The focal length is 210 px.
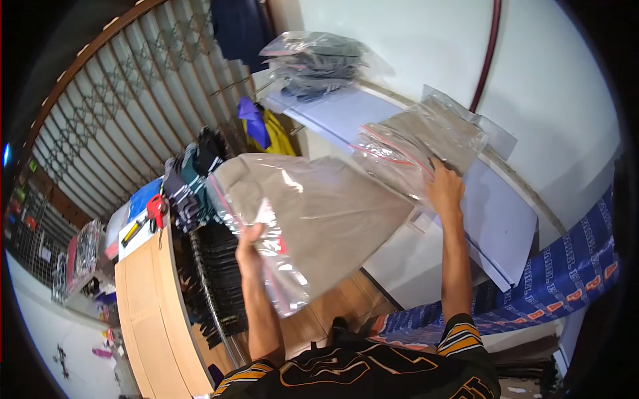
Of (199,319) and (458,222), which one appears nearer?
(458,222)

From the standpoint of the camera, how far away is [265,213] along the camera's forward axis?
293mm

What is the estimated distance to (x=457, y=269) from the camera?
13.44 inches

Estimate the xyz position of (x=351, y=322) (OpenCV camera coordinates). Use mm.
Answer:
(268, 882, 1328)

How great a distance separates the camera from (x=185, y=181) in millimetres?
970

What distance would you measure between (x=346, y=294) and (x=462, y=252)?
123.3 cm

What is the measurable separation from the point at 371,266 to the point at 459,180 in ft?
3.55

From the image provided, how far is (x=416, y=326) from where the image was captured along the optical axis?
26.91 inches

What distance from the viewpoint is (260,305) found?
0.33 m

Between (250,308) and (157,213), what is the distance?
807mm

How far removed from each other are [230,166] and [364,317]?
4.756ft

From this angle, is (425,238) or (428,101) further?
(425,238)

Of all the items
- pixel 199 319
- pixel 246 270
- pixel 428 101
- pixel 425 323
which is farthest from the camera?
pixel 199 319

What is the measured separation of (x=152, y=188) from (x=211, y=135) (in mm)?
522

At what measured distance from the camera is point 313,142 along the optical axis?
1315 mm

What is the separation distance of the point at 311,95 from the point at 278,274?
67.7 cm

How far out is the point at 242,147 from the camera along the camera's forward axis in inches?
85.74

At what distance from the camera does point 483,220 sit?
0.40 meters

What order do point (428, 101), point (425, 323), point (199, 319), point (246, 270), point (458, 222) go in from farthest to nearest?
point (199, 319) > point (425, 323) > point (428, 101) > point (458, 222) > point (246, 270)

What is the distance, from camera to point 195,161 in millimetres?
979

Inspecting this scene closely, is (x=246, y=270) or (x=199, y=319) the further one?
(x=199, y=319)

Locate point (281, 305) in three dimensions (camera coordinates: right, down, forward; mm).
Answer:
(-49, 144, 266)

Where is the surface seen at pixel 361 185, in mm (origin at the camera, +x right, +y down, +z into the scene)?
(98, -40, 430)
